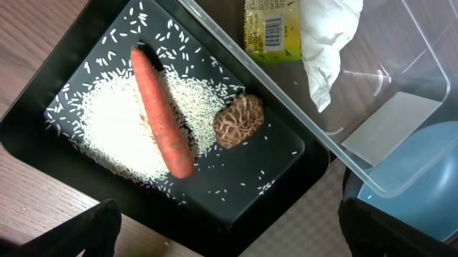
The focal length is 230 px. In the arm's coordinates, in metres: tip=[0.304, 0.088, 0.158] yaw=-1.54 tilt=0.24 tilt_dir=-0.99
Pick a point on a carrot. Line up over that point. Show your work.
Carrot: pixel (169, 138)
Where the gripper would land: (198, 110)
Error right in the image ≈ -0.032 m
Error up in the image ≈ -0.019 m
Image right, in the arm's axes = (cos(yaw), sin(yaw)) = (cos(-1.54), sin(-1.54)) = (0.031, -1.000)
Image up, in the arm's axes = (-sin(yaw), cos(yaw)) = (1.000, 0.031)
Move = error right * image right + error up * image up = -0.032 * (0.031, -1.000) + (-0.019) * (1.000, 0.031) = (-0.020, 0.031) m
Goal = tip + move = (0.304, 0.088) + (-0.020, 0.031) = (0.284, 0.119) m
Distance to move = sqrt((-0.020)^2 + 0.031^2) = 0.037 m
Lined up to begin with (within 0.02 m)? 0.037 >= 0.02, so no
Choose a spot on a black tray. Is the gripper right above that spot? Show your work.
Black tray: pixel (215, 225)
Where the gripper would land: (198, 110)
Error right in the image ≈ 0.017 m
Error up in the image ≈ -0.160 m
Image right, in the arm's axes = (cos(yaw), sin(yaw)) = (cos(-1.54), sin(-1.54)) = (0.031, -1.000)
Image up, in the arm's axes = (-sin(yaw), cos(yaw)) = (1.000, 0.031)
Move = error right * image right + error up * image up = 0.017 * (0.031, -1.000) + (-0.160) * (1.000, 0.031) = (-0.159, -0.022) m
Goal = tip + move = (0.304, 0.088) + (-0.159, -0.022) = (0.145, 0.066) m
Distance to move = sqrt((-0.159)^2 + (-0.022)^2) = 0.161 m
Lined up (within 0.02 m)? 0.161 >= 0.02, so no
